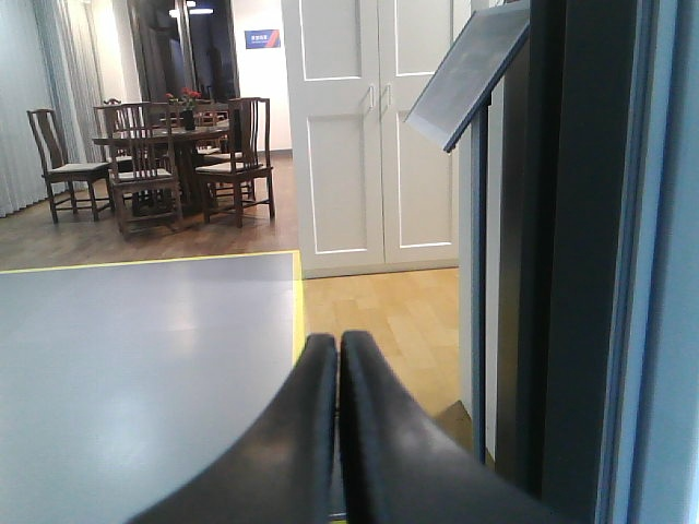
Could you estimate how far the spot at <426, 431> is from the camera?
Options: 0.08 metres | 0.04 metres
0.08 metres
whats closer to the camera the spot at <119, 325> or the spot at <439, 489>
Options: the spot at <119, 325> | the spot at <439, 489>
the spot at <439, 489>
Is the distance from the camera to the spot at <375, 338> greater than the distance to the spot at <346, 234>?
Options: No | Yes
No
